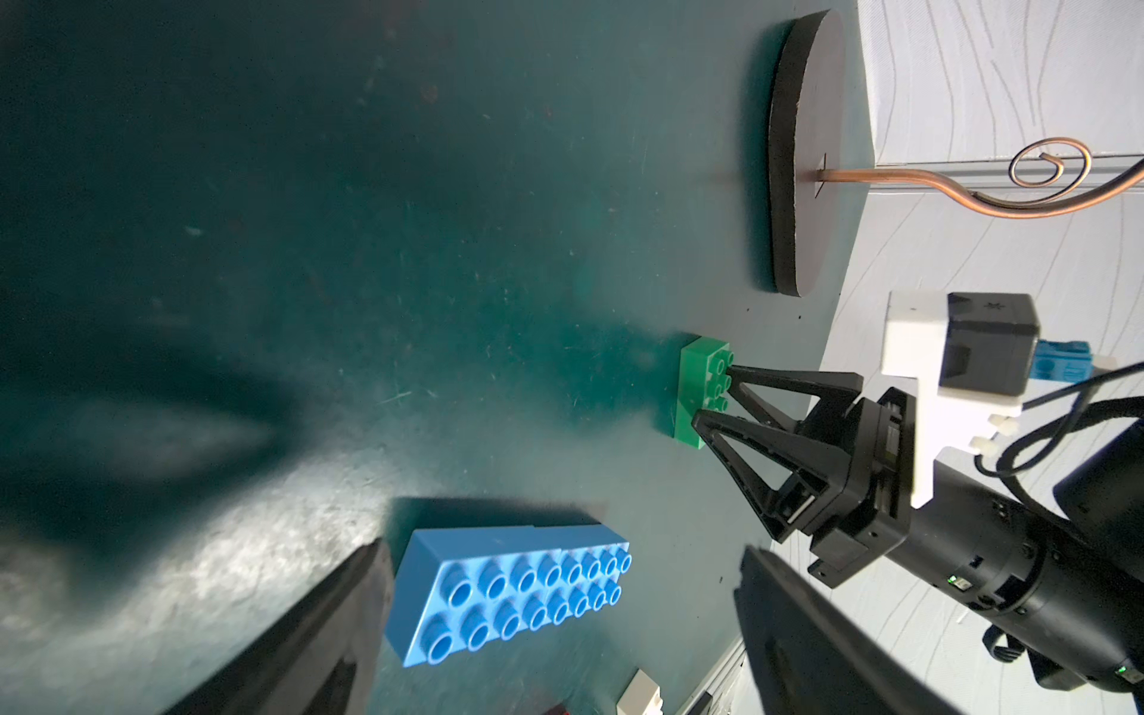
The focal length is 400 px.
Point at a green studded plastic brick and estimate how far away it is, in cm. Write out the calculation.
Position in the image: (705, 358)
Edges: (678, 389), (722, 395)
Size in pixels = √((722 − 678)² + (395 − 389)²) = 44 px
Actual size ≈ 2.7 cm
Distance from the camera = focal length × actual size / size in pixels = 400 × 2.7 / 44 = 24.5 cm
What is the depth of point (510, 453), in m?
0.159
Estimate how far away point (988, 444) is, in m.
0.174
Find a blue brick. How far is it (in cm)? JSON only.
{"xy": [486, 584], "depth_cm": 13.4}
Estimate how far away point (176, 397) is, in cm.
8.3
